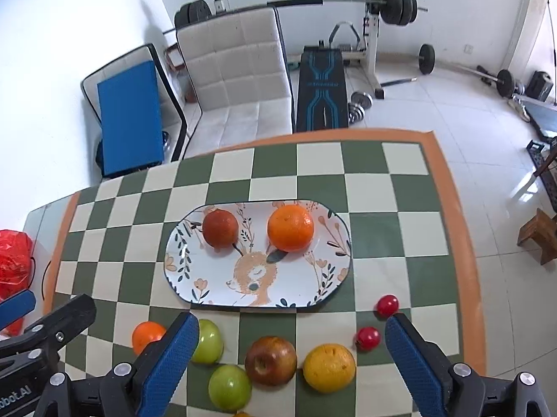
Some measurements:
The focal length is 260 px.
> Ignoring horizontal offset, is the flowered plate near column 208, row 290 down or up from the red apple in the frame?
up
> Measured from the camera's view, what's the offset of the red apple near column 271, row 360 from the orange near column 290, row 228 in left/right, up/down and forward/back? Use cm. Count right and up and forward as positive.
-2.2, -15.3, -5.8
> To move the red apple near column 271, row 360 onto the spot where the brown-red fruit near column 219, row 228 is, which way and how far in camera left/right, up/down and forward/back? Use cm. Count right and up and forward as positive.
-7.4, 15.5, 7.0
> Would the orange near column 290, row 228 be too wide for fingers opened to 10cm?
nope
